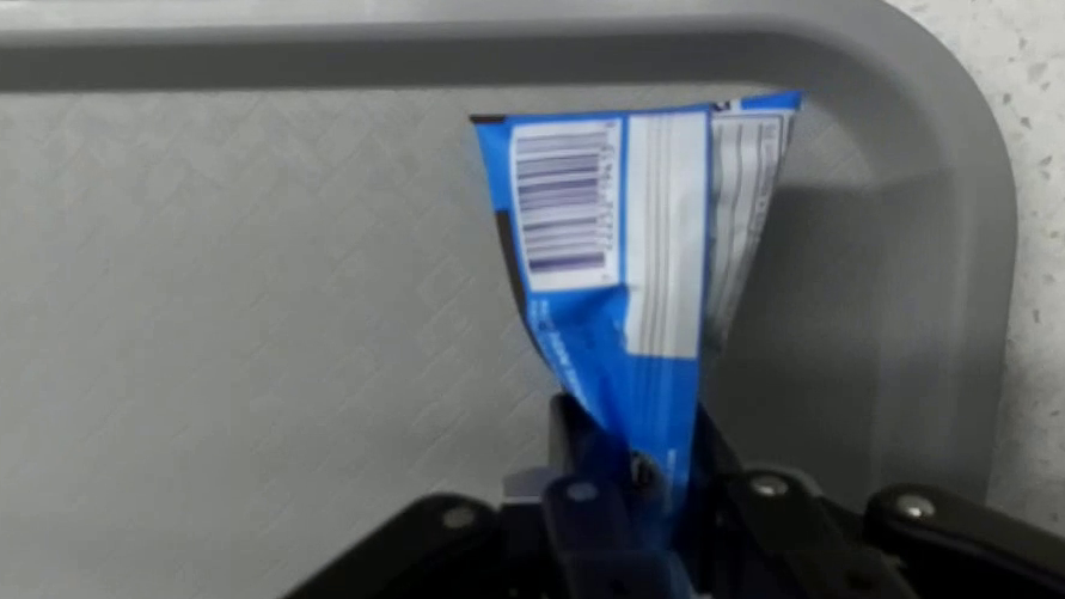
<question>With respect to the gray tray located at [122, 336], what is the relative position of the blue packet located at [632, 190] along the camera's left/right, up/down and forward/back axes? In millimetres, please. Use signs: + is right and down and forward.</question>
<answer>+115, -21, -87</answer>
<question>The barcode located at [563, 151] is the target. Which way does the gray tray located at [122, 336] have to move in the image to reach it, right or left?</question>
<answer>right</answer>
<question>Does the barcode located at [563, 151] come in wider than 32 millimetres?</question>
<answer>No</answer>
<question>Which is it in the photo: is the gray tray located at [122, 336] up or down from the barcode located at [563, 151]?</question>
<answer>down</answer>
